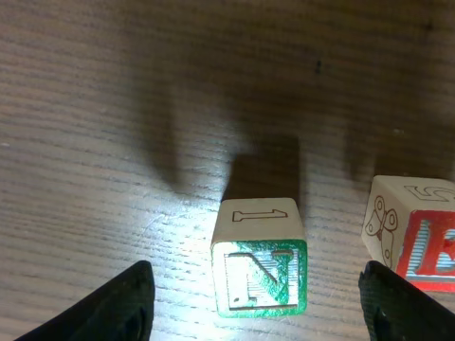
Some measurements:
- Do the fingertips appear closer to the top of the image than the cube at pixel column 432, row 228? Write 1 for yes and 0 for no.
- 0
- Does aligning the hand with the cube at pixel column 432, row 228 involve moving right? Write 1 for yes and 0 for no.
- 1
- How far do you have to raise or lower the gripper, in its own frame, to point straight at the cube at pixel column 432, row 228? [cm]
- 1.6 cm up
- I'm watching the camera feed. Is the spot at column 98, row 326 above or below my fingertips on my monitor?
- below
